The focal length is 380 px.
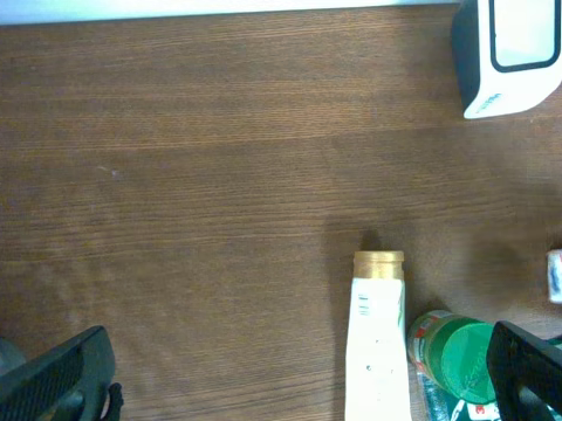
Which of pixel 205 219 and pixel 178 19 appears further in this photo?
pixel 178 19

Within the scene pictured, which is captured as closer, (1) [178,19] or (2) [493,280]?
(2) [493,280]

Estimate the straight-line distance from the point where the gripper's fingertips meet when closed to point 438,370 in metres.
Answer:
0.260

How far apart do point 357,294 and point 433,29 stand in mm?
316

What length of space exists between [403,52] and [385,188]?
161 mm

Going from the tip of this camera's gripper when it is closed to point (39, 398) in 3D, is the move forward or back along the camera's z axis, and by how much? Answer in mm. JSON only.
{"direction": "back", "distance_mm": 23}

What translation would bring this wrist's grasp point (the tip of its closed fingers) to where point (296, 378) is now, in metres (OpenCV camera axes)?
(0.011, 0.133, 0.281)

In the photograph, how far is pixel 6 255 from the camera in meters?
0.390

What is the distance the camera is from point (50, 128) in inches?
16.06

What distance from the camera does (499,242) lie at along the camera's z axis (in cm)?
39.6

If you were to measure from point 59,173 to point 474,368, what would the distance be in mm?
431

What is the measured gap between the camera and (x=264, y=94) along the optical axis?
0.415m

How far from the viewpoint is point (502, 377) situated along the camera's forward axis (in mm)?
85

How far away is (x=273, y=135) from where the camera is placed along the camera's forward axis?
0.410 meters

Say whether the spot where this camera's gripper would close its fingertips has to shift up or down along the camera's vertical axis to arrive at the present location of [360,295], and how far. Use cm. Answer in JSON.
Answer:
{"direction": "down", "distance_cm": 4.6}

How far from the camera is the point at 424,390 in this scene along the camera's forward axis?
37.6 centimetres

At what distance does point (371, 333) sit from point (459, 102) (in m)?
0.274

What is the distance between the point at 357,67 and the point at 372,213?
0.166 m

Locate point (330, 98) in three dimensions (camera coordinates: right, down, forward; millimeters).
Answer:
(55, -123, 416)

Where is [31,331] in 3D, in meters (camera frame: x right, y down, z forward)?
(-0.242, 0.118, 0.380)

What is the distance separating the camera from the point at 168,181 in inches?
15.81

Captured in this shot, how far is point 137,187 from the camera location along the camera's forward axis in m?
0.400

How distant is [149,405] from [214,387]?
64mm

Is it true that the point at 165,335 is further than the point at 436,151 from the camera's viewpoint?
No

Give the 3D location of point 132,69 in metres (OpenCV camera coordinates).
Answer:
(-0.159, -0.152, 0.417)
